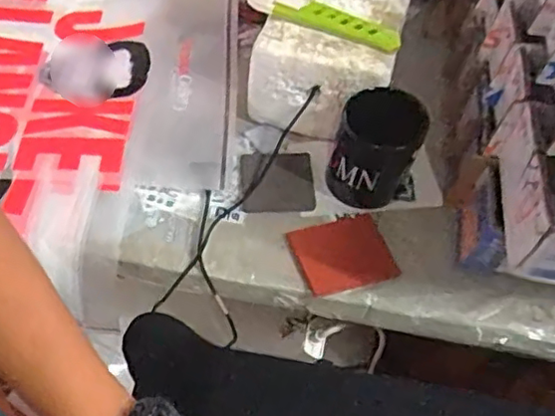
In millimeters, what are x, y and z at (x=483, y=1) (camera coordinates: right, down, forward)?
(214, -220, 744)

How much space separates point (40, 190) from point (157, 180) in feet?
0.42

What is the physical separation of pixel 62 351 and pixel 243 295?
0.31m

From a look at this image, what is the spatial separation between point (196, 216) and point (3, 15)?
1.368 feet

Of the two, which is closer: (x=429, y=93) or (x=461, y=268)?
(x=461, y=268)

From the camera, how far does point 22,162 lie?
0.67m

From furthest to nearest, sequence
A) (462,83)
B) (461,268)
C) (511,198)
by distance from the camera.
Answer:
(462,83)
(461,268)
(511,198)

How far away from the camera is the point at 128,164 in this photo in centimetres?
67.0

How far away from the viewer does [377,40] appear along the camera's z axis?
661 mm

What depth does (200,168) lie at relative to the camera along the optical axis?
664 mm

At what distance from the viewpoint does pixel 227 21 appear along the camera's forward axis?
762 mm

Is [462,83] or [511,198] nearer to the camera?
[511,198]

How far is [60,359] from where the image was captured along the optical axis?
0.33 metres

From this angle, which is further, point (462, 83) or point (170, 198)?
point (462, 83)

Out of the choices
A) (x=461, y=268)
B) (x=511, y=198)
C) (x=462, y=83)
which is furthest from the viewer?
(x=462, y=83)

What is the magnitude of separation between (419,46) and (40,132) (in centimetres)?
50.4

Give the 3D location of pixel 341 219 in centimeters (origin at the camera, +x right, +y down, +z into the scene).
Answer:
(6.1, 1.3, 66.4)

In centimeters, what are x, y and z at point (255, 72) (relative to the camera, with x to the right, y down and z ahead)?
(-2.8, -14.3, 68.3)

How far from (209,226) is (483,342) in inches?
11.38

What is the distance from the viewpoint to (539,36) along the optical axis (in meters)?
0.61

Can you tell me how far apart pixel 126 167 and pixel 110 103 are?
3.94 inches

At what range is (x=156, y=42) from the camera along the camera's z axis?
30.37 inches

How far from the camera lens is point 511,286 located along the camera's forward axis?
2.102ft
